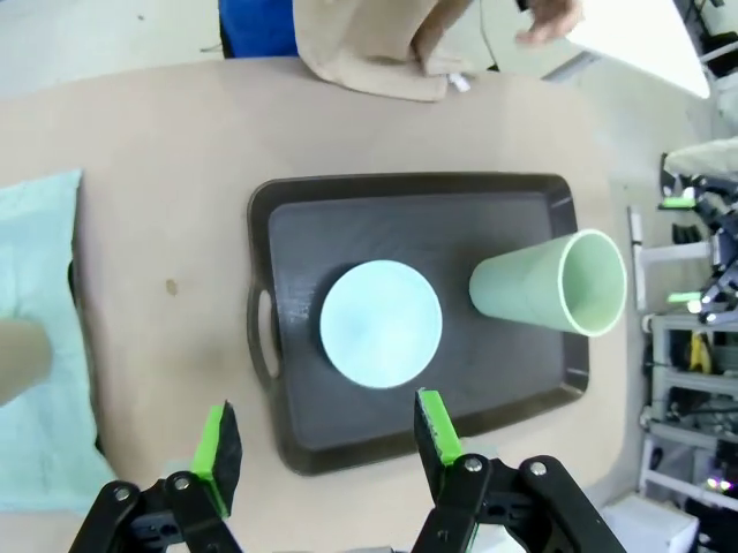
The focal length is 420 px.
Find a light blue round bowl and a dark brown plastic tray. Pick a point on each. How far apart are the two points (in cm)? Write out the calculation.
Light blue round bowl: at (381, 323), depth ~ 37.5 cm
Dark brown plastic tray: at (300, 230), depth ~ 41.0 cm
Difference in the image plane ~ 11.8 cm
Depth difference = 41.0 - 37.5 = 3.5 cm
Distance = sqrt(difference in the image plane**2 + depth difference**2) = sqrt(11.8**2 + 3.5**2) = 12.3 cm
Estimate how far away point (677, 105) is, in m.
1.922
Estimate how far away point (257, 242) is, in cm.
38.2
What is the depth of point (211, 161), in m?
0.391
